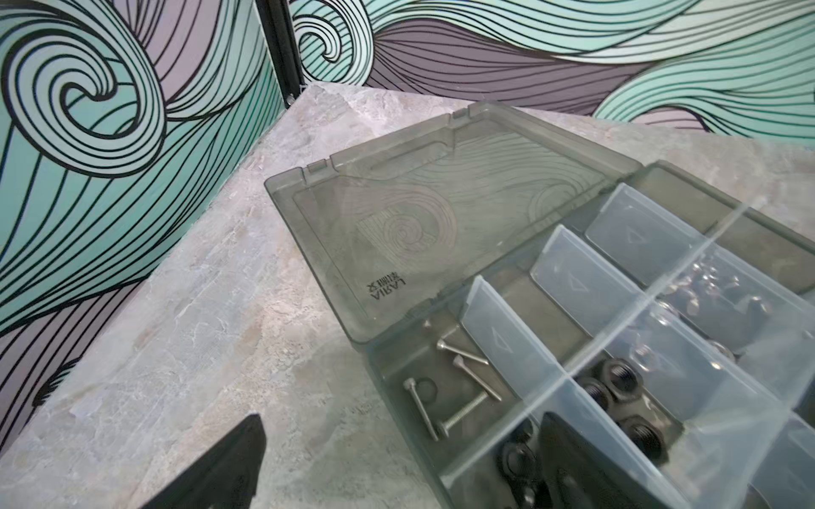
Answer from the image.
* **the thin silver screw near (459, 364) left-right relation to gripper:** right
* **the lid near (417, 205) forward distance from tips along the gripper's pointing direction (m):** 0.194
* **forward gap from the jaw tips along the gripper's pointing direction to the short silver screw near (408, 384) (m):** 0.059
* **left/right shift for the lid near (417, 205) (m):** right 0.013
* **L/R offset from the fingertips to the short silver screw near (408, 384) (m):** right 0.003
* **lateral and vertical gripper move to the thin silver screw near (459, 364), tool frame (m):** right 0.036 / down 0.051
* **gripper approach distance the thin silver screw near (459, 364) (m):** 0.071
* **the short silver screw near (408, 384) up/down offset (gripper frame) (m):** down 0.054
